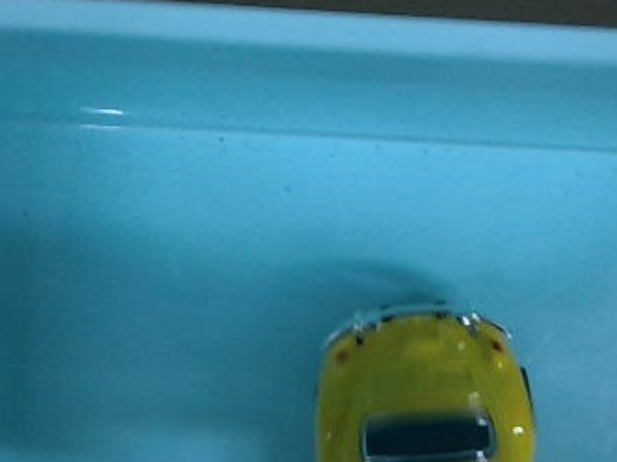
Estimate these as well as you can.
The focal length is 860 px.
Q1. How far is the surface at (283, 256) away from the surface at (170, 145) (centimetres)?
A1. 3.8 centimeters

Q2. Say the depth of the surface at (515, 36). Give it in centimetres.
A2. 14.3 centimeters

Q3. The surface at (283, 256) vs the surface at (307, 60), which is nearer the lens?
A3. the surface at (307, 60)

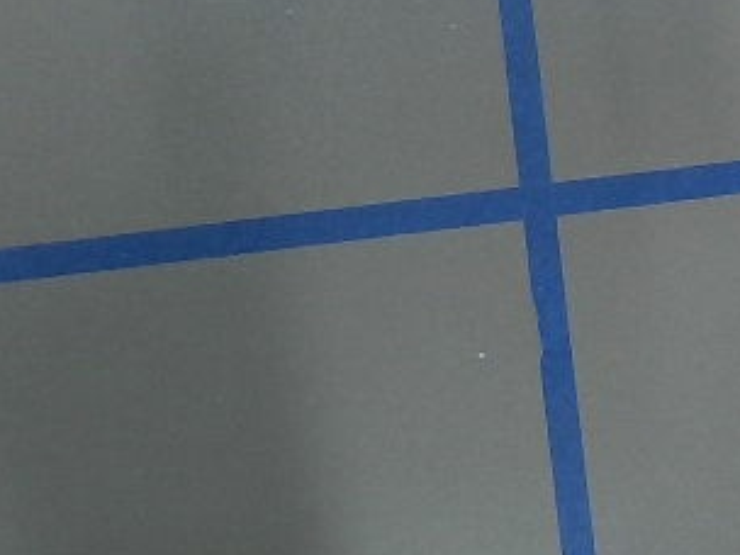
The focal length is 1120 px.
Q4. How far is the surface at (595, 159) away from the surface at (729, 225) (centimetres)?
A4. 4.5 centimeters

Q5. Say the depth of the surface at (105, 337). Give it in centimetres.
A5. 34.2 centimeters

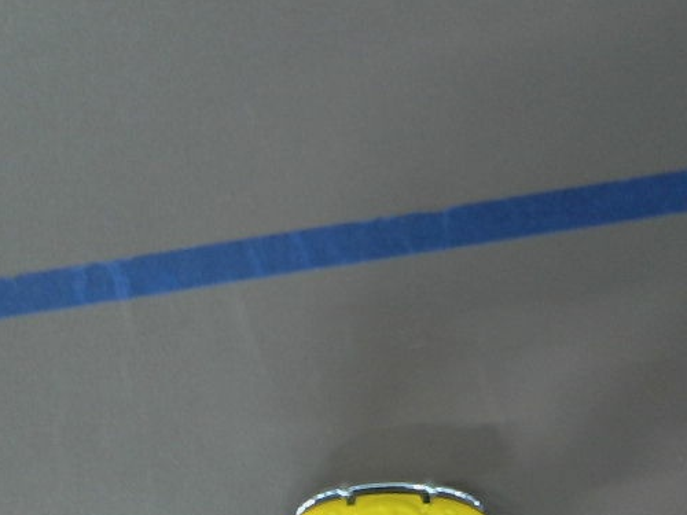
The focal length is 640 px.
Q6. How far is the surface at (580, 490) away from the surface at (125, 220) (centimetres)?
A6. 13.2 centimeters

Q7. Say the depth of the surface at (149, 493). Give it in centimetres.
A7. 16.2 centimeters

